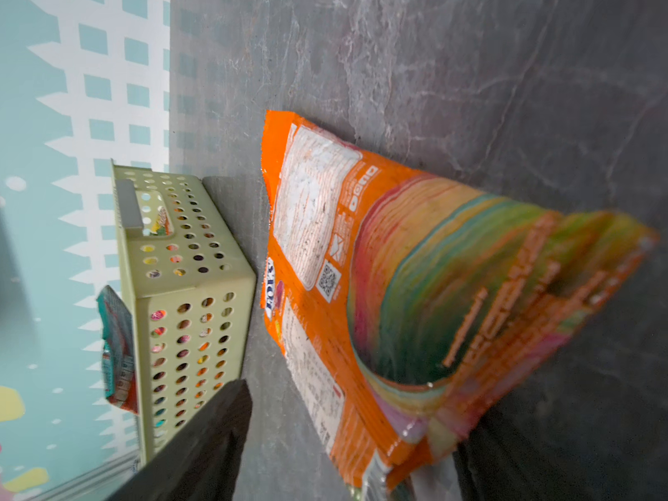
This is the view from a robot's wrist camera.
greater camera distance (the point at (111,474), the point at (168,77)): point at (111,474)
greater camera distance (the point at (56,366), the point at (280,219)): point at (56,366)
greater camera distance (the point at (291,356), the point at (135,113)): point at (135,113)
